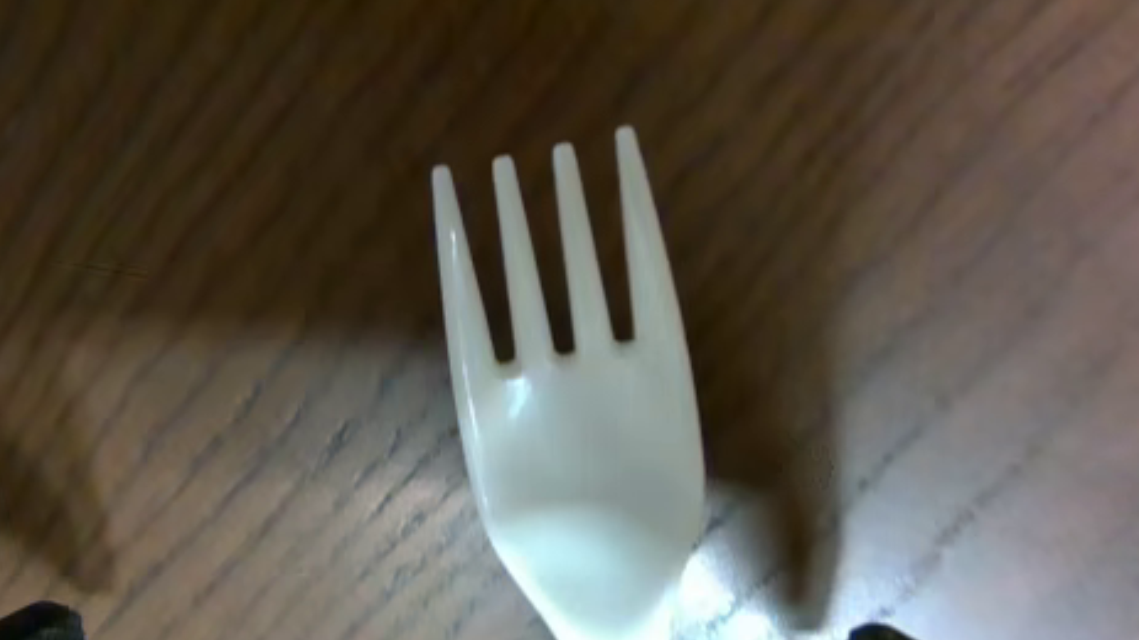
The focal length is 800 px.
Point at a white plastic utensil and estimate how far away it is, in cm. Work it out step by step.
Location: (579, 422)
Edge pixels: (481, 509), (702, 472)
Size in pixels = sqrt((702 - 481)^2 + (509 - 472)^2) = 224 px
Real size: about 2.5 cm
Distance from the camera = focal length * real size / size in pixels = 800 * 2.5 / 224 = 8.9 cm
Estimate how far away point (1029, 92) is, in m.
0.075
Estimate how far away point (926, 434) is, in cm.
9.0
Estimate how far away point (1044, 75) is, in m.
0.074
